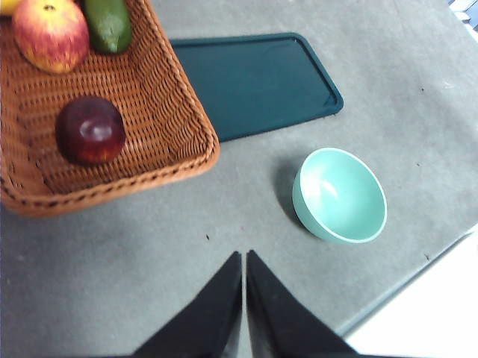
what's the real distance the wicker basket seen at (167,118) to the plum seen at (91,129)
Report lengths in meters. A rough figure will do. Leave out the unit.
Answer:
0.10
which is deeper the plum seen at (91,129) or the green fruit seen at (108,23)
Answer:
green fruit
Width across the teal bowl seen at (340,196), please. Report lengths in meters. A rough figure will do. Leave out the unit.
Answer:
0.12
The plum seen at (91,129) — how wide is it in reality? Report lengths in meters. A rough figure will do. Leave out the unit.
Answer:
0.06
what is distance of the dark green tray seen at (254,82) to the camera
Report lengths in meters. A rough figure will do. Leave out the unit.
Answer:
0.50
